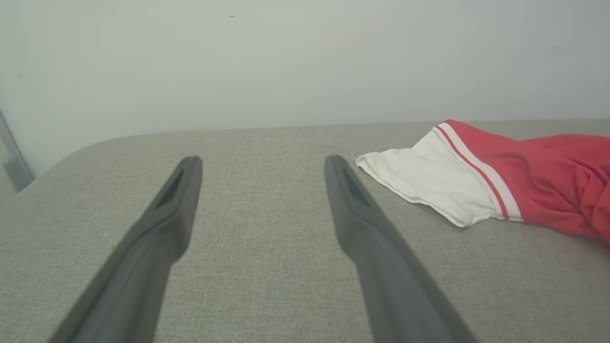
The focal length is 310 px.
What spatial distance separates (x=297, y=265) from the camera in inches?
10.25

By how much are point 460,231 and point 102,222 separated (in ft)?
1.140

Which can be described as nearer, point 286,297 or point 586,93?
point 286,297

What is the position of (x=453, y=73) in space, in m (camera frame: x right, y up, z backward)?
(0.306, 0.205, -0.654)

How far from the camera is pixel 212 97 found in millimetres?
669

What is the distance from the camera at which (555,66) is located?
65.3 centimetres

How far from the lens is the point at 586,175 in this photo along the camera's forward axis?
280 mm

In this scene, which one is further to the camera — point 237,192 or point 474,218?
point 237,192

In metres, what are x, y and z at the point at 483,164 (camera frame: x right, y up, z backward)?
(0.185, 0.008, -0.339)

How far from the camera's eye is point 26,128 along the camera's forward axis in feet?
2.301

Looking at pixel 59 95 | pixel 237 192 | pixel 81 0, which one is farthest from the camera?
pixel 59 95

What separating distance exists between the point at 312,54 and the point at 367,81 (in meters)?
0.130

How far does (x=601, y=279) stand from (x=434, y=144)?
0.651 ft

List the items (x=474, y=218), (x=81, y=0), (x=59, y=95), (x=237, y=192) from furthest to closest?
(x=59, y=95), (x=81, y=0), (x=237, y=192), (x=474, y=218)

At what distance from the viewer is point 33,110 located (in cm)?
67.4

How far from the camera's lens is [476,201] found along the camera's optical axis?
0.301 meters

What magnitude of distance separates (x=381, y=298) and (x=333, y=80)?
62.9cm

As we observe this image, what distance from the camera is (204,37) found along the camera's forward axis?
598 millimetres

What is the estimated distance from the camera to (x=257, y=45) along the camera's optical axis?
609 mm

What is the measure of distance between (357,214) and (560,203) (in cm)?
29.7

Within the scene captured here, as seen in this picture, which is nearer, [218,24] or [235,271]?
[235,271]

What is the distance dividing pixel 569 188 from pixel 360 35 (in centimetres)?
44.6

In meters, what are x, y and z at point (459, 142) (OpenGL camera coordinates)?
(0.182, 0.035, -0.384)
